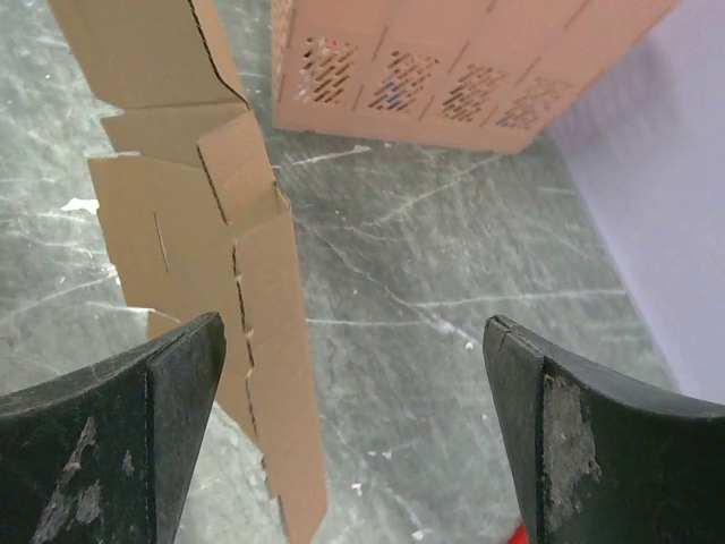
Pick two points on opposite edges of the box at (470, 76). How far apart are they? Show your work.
Actual span ≈ 33.8 cm
Edge pixels: (273, 76), (597, 76)
Span in pixels = 597 - 273 = 324 px
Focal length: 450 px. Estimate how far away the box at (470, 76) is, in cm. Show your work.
Distance = focal length × actual span / span in pixels = 450 × 33.8 / 324 = 46.9 cm
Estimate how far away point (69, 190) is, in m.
0.422
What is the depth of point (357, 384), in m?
0.444
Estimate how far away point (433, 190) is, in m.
0.548
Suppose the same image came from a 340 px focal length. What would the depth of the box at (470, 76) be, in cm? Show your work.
Distance = focal length × actual span / span in pixels = 340 × 33.8 / 324 = 35.5 cm
